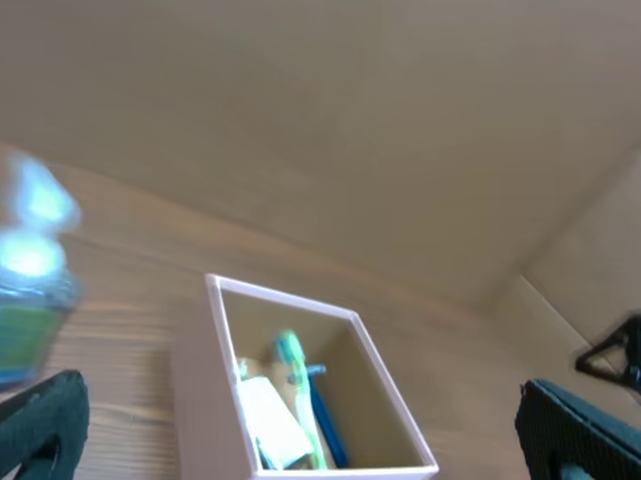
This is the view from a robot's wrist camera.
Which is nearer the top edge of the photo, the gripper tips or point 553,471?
The gripper tips
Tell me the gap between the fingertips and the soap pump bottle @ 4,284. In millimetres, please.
About 255 millimetres
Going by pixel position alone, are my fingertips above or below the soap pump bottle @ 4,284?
Below
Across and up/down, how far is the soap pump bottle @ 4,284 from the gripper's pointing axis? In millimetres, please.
186 millimetres left, then 72 millimetres down
